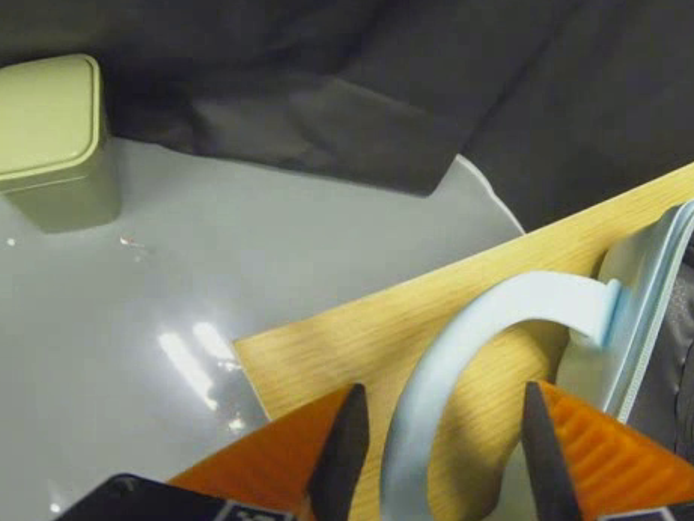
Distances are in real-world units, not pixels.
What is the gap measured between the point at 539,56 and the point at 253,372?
755 mm

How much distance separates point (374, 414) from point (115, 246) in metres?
0.72

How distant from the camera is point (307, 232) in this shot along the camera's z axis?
0.86 m

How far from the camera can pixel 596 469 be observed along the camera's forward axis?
88 millimetres

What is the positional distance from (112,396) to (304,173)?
56.6 cm

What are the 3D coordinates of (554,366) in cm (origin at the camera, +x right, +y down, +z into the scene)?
(9.0, 5.6, 19.6)

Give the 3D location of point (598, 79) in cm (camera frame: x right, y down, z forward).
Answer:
(39.4, -32.7, 63.9)

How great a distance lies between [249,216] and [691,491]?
81.7cm

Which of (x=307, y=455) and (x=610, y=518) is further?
(x=307, y=455)

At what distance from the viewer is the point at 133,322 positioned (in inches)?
29.42

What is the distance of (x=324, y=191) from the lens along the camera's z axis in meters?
0.89

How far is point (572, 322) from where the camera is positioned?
0.16 m

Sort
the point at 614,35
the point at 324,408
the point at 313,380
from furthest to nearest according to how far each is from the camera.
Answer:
the point at 614,35, the point at 313,380, the point at 324,408

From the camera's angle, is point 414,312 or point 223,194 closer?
point 414,312

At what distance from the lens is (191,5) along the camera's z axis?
1.410 ft

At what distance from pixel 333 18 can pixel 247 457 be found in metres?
0.56

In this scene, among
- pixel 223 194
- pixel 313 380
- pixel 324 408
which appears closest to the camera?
pixel 324 408

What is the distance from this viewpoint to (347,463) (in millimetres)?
117

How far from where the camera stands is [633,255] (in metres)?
0.17

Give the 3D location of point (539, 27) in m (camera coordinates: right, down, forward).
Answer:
(0.265, -0.379, 0.573)

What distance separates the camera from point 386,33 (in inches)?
23.19

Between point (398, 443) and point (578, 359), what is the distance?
93 millimetres

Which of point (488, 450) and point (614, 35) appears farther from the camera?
point (614, 35)
